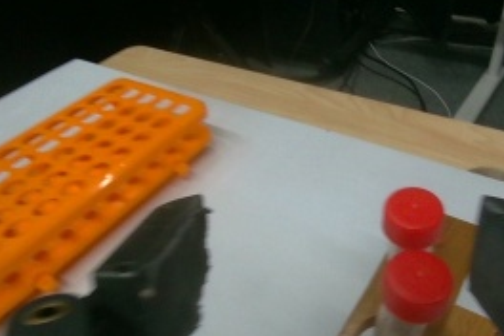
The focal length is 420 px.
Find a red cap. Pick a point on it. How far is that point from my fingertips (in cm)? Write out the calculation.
Where the fingertips would meet: at (329, 226), depth ~ 11.2 cm
Red cap: at (417, 279), depth ~ 12.3 cm
Forward = object depth - fingertip depth = 12.3 - 11.2 = 1.1 cm
Right of the fingertips ~ 2.7 cm
Down from the fingertips ~ 1.7 cm
Distance = sqrt(forward**2 + right**2 + down**2) = sqrt(1.1**2 + 2.7**2 + 1.7**2) = 3.4 cm
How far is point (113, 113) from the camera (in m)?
0.366
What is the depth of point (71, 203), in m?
0.287
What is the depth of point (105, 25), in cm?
128.7
